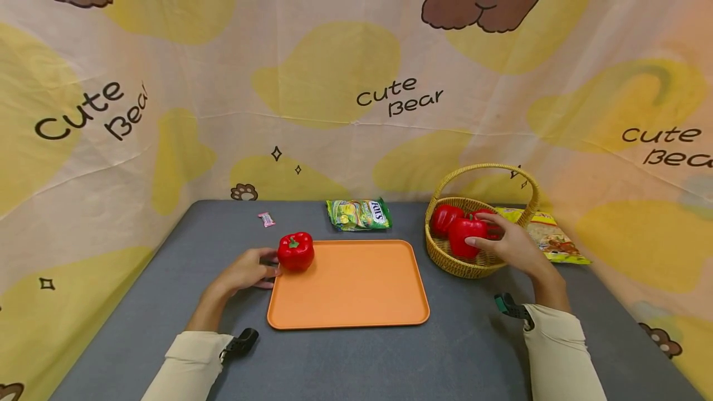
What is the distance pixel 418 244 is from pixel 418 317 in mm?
198

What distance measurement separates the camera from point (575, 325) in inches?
15.10

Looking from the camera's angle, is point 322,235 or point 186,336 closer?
point 186,336

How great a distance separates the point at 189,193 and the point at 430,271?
2.136ft

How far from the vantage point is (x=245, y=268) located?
18.45 inches

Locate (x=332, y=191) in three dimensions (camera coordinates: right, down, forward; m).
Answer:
(-0.080, -0.025, 0.751)

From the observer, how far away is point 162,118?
0.526 metres

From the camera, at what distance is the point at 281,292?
0.526 m

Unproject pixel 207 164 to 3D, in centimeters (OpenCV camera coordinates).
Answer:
(-38.6, -9.8, 66.2)

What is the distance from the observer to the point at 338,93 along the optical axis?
55.6 centimetres

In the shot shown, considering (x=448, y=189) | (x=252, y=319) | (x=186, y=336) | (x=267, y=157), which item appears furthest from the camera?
(x=448, y=189)

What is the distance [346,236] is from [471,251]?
293 mm

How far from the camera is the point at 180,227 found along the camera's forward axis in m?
0.672

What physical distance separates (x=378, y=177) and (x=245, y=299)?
1.456ft

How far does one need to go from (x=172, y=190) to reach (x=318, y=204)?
35.3 centimetres

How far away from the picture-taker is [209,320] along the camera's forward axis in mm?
400

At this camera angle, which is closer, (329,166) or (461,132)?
(461,132)

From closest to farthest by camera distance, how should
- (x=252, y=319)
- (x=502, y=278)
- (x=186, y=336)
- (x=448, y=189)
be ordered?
(x=186, y=336) < (x=252, y=319) < (x=502, y=278) < (x=448, y=189)

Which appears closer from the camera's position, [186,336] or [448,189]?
[186,336]

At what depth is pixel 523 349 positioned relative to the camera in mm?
467

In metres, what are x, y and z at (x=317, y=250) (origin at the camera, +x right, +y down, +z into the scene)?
(-0.101, 0.132, 0.620)

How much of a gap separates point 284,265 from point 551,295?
1.535 ft

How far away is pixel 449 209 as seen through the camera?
0.654 meters
